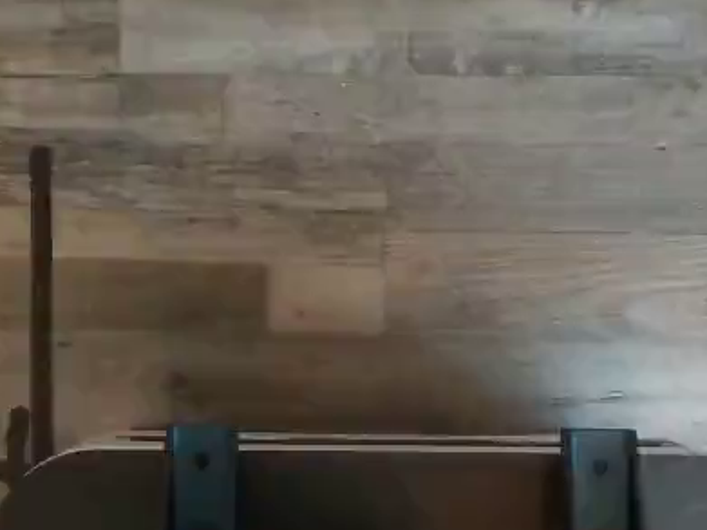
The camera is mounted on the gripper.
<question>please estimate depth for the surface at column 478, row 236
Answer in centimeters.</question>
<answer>99.4 centimeters</answer>
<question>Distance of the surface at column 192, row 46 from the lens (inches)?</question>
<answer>39.3 inches</answer>
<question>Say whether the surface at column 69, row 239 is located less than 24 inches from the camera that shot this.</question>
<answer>No</answer>
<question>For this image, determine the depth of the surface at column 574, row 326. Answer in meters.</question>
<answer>0.993 meters</answer>
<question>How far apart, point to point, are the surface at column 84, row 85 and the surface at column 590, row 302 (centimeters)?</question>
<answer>50.2 centimeters</answer>
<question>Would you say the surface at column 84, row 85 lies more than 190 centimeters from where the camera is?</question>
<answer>No</answer>
